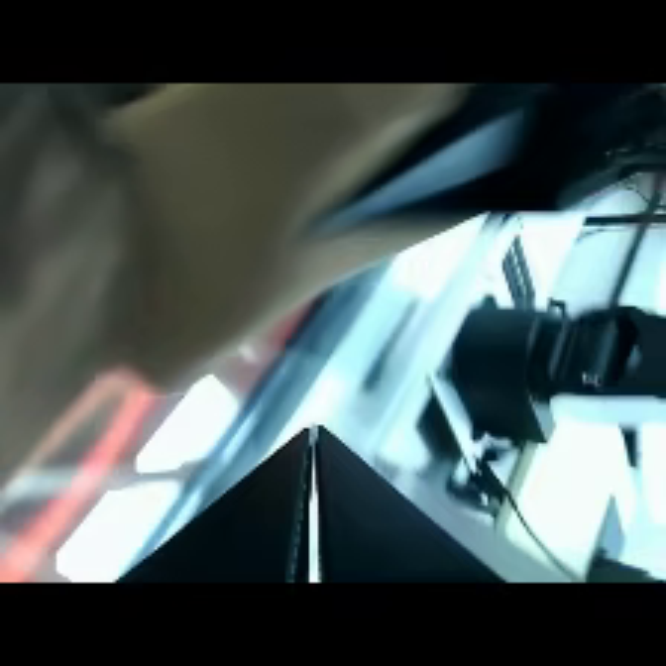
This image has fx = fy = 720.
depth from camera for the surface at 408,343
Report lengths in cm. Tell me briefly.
The z-distance from the camera to the surface at 408,343 is 61.7cm.
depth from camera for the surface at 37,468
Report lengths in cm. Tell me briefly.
The z-distance from the camera to the surface at 37,468 is 37.0cm.
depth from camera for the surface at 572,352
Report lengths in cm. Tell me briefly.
The z-distance from the camera to the surface at 572,352 is 59.8cm.
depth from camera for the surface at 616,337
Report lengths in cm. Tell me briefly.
The z-distance from the camera to the surface at 616,337 is 58.8cm.
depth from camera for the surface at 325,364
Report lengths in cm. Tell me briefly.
The z-distance from the camera to the surface at 325,364 is 53.6cm.
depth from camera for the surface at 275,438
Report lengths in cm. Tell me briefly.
The z-distance from the camera to the surface at 275,438 is 50.2cm.
